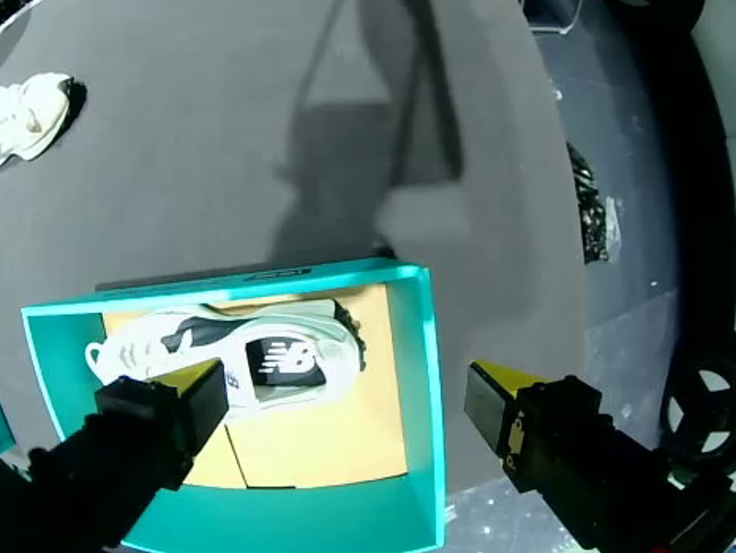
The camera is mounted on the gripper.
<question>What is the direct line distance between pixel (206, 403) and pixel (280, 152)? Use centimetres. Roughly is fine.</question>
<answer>31 cm.</answer>
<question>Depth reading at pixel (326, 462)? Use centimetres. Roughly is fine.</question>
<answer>37 cm.</answer>
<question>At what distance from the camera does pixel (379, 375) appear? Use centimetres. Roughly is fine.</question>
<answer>37 cm.</answer>
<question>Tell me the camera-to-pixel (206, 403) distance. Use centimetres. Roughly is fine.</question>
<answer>9 cm.</answer>
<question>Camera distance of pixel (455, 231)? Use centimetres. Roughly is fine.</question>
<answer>37 cm.</answer>
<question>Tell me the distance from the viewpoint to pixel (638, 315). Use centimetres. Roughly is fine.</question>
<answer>134 cm.</answer>
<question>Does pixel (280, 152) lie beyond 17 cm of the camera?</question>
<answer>Yep.</answer>
